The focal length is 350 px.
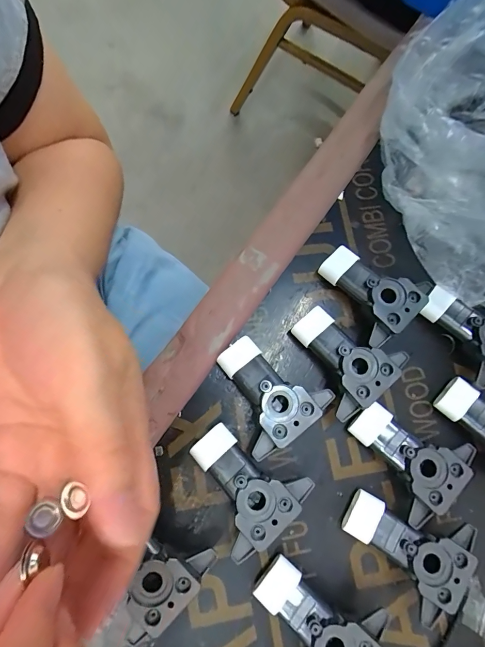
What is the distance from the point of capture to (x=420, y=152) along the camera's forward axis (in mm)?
219

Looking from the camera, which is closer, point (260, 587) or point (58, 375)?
point (58, 375)

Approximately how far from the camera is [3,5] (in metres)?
0.192

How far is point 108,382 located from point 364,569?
19.2 centimetres

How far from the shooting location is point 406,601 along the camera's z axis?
20.2cm

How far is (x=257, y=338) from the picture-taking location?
23.0 cm

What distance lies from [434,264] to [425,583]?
0.178 m

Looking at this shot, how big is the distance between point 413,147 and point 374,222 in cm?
5.1

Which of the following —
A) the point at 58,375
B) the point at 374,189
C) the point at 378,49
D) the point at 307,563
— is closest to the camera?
the point at 58,375

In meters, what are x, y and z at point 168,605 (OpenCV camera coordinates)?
(-0.037, 0.141, 0.170)

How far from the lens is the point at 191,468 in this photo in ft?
0.683

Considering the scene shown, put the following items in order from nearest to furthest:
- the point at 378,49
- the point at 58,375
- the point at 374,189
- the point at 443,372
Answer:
the point at 58,375 → the point at 443,372 → the point at 374,189 → the point at 378,49

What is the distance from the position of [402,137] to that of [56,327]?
23.0 centimetres

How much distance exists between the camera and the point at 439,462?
0.641 ft

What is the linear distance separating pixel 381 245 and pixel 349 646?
0.240 m

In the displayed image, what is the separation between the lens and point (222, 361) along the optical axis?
0.213 metres

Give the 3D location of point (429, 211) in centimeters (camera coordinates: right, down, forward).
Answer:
(10.9, -6.5, 20.5)

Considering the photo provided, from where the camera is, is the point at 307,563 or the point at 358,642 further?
the point at 307,563

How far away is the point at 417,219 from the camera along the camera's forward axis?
0.701ft

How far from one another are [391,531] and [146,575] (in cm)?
13.7

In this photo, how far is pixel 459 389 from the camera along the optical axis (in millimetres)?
221

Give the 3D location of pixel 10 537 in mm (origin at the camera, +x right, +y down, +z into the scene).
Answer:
(-94, 86, 137)

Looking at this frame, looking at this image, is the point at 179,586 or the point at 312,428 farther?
the point at 312,428
